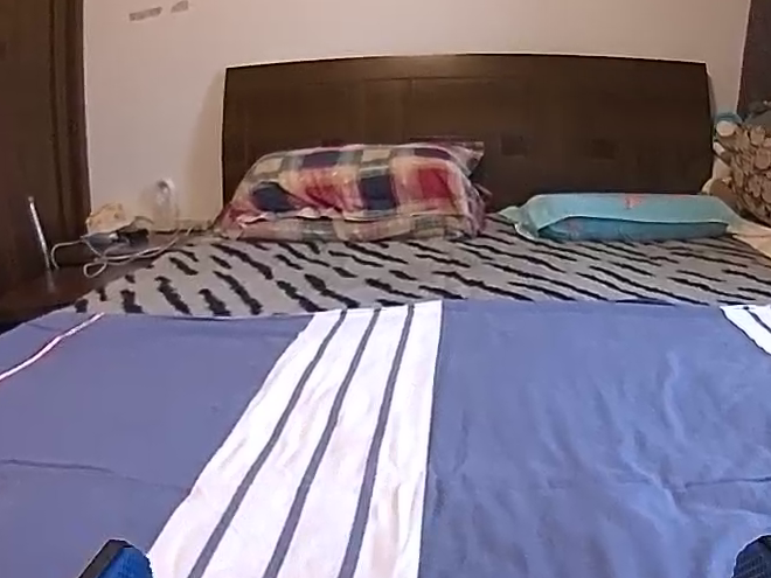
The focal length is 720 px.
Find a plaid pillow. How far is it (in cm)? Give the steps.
Pixel: (331, 190)
Edge pixels: (234, 194), (478, 189)
Apparent span = sqrt((478 - 234)^2 + (194 - 189)^2) = 244 px
Physical span ≈ 62.7 cm
Depth = focal length * physical span / apparent span = 720 * 62.7 / 244 = 185.0 cm
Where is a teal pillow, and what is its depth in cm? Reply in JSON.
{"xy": [551, 216], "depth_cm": 170.7}
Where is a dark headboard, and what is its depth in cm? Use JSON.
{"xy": [557, 122], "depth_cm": 200.5}
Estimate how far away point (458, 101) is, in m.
2.01
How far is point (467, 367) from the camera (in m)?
0.84
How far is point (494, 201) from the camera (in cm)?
205.8
